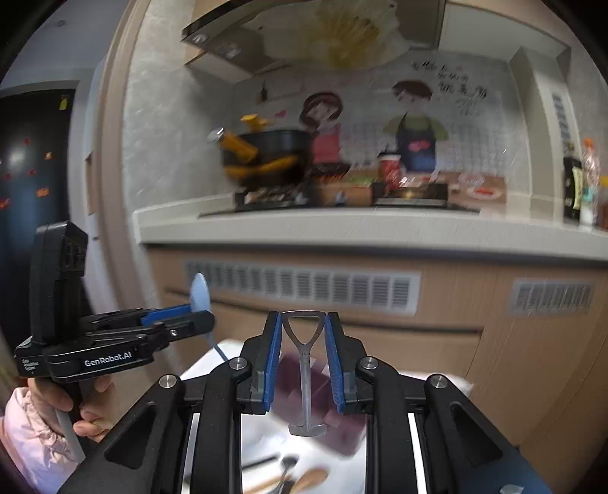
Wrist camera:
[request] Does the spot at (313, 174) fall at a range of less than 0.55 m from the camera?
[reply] nope
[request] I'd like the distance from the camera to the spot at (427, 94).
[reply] Somewhere near 0.660 m.
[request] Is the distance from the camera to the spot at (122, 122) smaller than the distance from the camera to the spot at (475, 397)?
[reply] nope
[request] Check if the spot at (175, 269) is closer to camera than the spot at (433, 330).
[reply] nope
